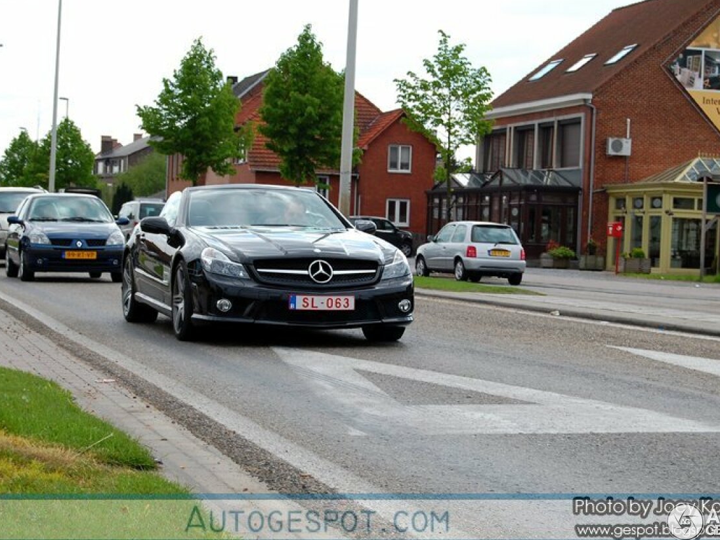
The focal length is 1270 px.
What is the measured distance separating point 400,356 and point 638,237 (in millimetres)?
41847

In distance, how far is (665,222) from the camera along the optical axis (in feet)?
162

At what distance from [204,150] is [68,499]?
57.6 meters

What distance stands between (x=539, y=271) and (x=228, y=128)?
2234cm

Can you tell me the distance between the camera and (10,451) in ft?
18.6

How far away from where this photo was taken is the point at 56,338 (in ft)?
40.0

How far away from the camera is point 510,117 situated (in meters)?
61.3

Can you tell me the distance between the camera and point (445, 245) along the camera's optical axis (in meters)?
33.2

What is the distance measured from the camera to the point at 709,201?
138 feet

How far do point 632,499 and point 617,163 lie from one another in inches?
1995

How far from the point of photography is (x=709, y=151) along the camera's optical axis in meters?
56.4

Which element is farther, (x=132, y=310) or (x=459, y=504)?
(x=132, y=310)

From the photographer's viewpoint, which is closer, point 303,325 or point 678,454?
point 678,454

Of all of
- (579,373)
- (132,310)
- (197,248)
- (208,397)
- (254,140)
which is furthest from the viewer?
(254,140)

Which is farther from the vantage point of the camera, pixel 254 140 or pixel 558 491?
pixel 254 140

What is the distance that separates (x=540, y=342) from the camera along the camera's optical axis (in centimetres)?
1271

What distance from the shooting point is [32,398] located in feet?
24.0

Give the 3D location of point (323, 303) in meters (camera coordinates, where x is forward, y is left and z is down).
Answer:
(11.36, 0.33, 0.30)

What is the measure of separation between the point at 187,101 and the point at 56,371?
2088 inches

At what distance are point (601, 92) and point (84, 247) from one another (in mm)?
35695

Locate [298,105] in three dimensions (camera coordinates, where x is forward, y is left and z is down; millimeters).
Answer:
(54795, 2642, -7103)

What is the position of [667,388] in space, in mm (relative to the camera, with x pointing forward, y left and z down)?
(9220, -2227, 861)

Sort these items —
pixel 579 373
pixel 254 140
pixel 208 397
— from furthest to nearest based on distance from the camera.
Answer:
pixel 254 140
pixel 579 373
pixel 208 397
